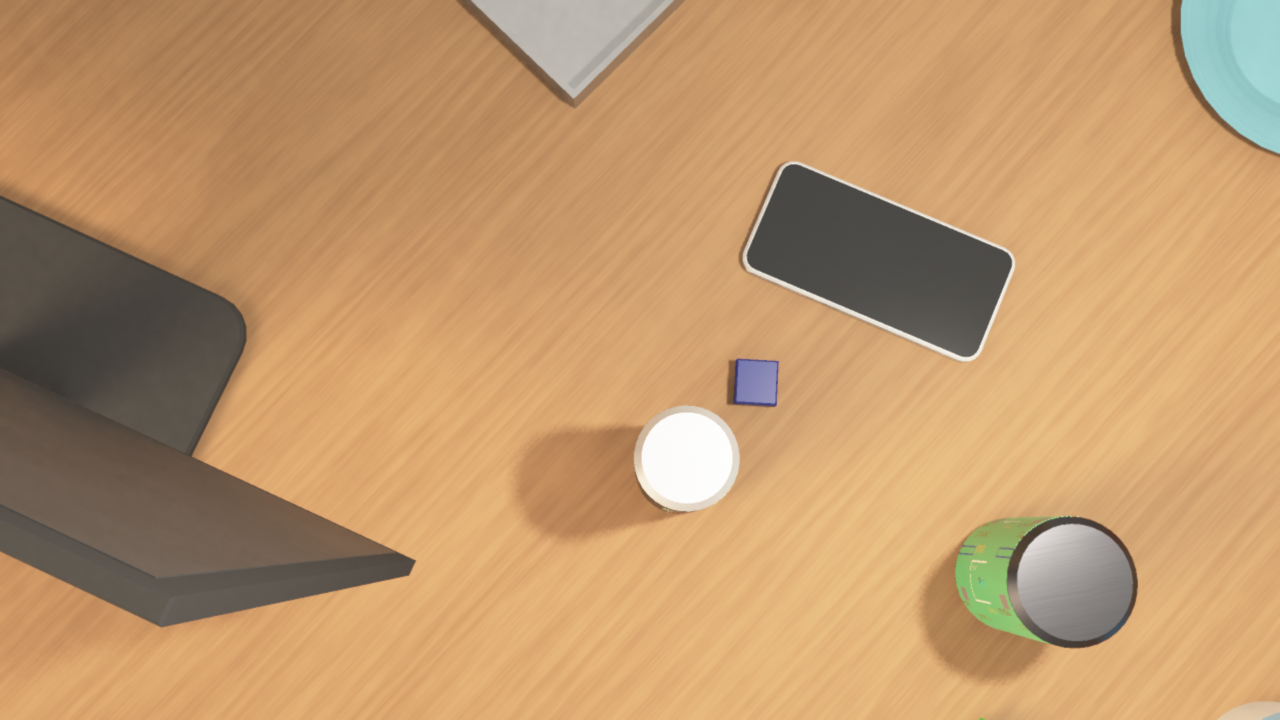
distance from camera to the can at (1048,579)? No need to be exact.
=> 0.68 metres
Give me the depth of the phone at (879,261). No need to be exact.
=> 0.82 metres
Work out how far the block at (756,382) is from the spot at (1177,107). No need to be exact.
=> 0.31 metres
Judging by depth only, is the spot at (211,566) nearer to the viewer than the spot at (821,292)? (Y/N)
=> Y
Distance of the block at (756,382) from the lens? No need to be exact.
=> 0.80 metres
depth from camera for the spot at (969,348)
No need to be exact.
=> 0.81 metres
